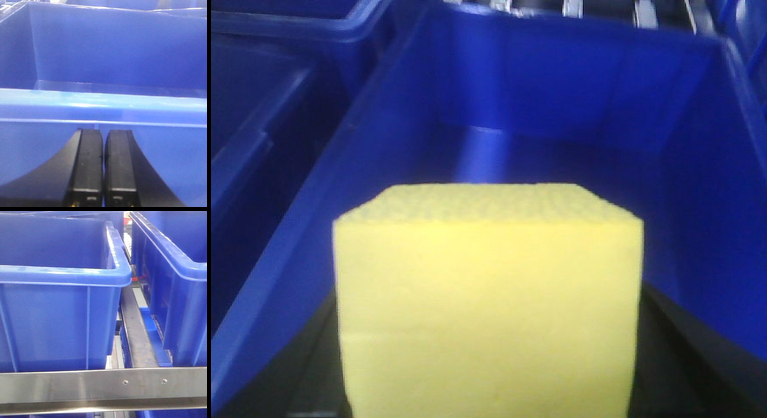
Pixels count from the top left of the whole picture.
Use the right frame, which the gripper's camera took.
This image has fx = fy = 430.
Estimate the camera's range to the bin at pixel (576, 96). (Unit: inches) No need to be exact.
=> 21 inches
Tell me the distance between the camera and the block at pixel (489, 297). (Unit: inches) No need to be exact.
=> 3 inches
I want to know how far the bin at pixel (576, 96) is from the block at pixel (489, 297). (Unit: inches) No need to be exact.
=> 19 inches
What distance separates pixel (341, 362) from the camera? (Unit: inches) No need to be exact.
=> 3 inches
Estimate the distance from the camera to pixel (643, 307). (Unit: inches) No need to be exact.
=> 4 inches
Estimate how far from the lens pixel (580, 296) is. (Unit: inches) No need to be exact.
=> 3 inches
